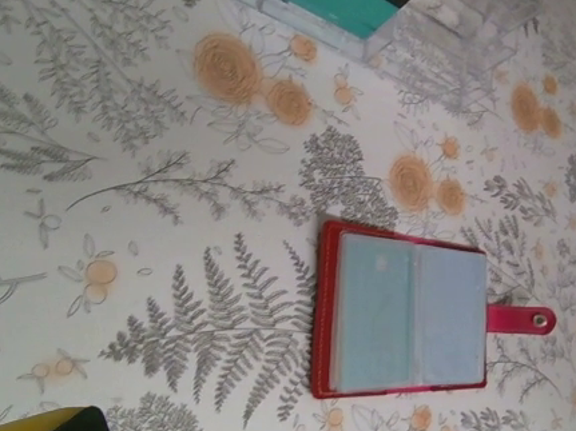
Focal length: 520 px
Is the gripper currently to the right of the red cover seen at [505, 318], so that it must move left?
no

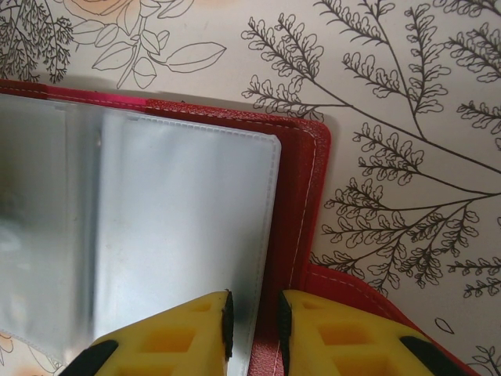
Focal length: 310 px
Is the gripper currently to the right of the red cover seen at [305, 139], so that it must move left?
no

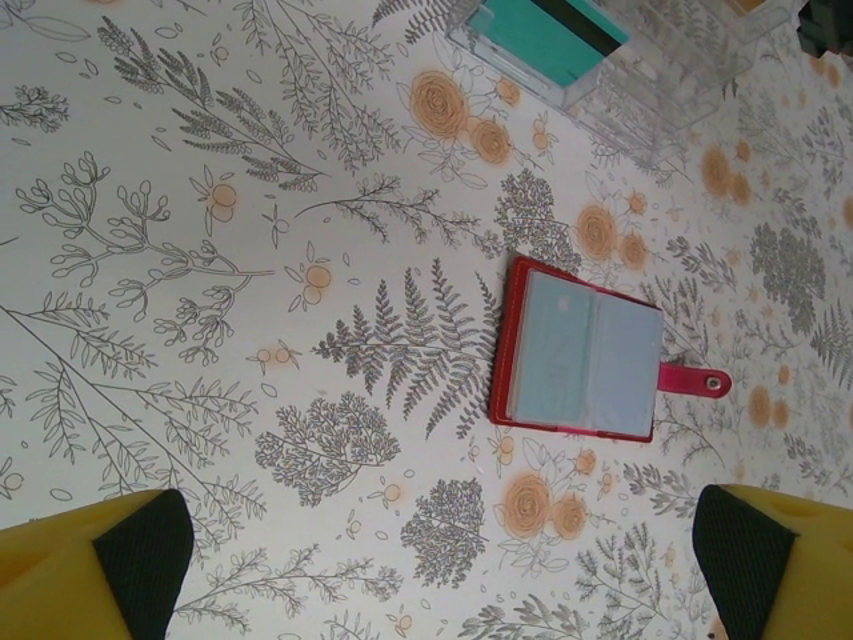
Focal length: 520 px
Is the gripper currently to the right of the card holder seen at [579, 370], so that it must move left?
no

